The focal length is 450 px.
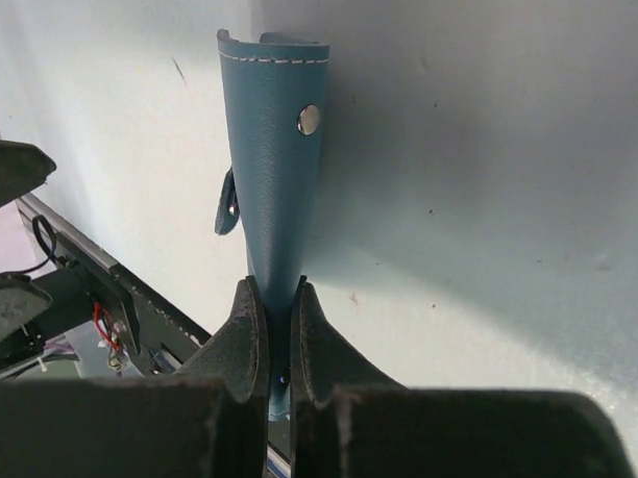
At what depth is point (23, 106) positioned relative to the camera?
0.432m

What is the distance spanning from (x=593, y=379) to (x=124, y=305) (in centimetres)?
36.0

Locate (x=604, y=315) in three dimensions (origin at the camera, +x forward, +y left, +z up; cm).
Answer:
(11.5, -7.0, -1.9)

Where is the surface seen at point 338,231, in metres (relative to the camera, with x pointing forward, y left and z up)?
(0.171, -0.007, 0.003)

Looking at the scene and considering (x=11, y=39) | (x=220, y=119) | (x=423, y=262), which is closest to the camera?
(x=423, y=262)

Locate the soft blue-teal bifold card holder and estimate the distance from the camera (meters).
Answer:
(273,168), 0.102 meters

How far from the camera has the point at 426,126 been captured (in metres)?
0.130

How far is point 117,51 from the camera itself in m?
0.246

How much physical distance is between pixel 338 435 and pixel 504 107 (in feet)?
0.334

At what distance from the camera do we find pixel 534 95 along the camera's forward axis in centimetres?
10.7

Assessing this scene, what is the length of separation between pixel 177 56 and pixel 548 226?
0.564 feet

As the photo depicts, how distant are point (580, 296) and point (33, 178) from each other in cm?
17.9

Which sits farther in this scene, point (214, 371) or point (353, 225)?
point (353, 225)

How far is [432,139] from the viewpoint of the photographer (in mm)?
130

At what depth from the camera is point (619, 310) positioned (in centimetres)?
11.2

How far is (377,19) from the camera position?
128mm

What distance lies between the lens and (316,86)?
0.098 m

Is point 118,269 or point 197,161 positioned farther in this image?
point 118,269
